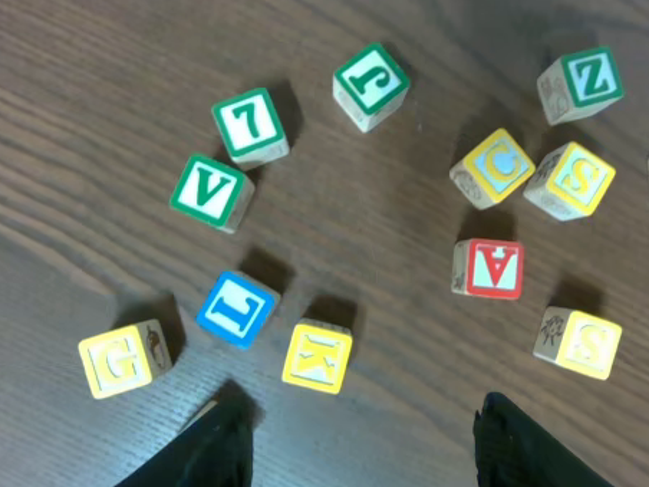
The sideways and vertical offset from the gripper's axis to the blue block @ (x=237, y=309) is 6.1 cm left and 5.5 cm down.
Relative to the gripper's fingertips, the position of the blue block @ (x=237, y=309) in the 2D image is higher.
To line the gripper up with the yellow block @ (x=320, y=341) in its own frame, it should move 2.0 cm left and 7.0 cm down.
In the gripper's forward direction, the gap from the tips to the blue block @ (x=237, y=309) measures 12.6 cm.
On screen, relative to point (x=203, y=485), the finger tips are higher.
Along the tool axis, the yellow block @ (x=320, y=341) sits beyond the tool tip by 12.1 cm.
